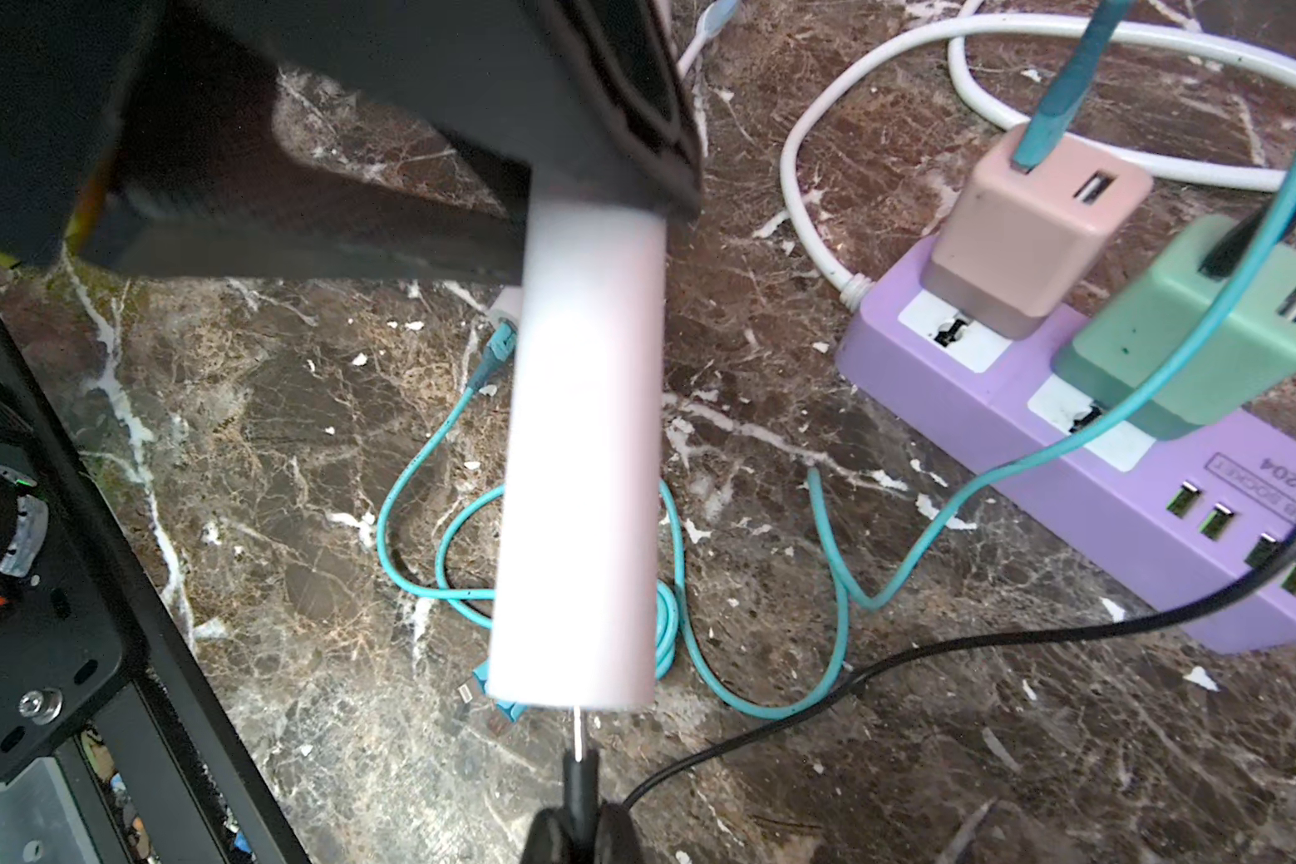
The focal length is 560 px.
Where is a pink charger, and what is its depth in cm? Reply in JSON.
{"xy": [1026, 230], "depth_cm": 16.0}
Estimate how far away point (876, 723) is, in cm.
18.6
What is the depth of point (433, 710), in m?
0.21
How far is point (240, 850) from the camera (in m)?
0.21
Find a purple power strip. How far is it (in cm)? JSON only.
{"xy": [1115, 538], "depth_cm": 17.9}
